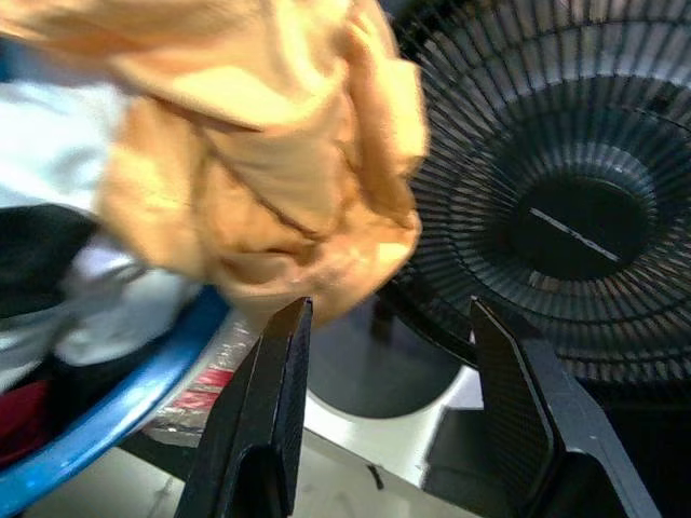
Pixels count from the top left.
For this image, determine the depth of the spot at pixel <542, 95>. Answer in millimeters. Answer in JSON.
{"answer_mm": 239}
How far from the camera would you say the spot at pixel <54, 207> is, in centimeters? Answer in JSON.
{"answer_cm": 12.2}
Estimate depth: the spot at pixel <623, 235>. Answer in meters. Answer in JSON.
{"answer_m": 0.266}
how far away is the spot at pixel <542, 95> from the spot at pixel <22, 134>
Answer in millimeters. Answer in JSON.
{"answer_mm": 238}
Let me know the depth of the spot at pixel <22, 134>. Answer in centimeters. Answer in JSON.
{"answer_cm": 12.3}
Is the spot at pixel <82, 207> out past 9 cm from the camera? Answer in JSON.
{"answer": true}
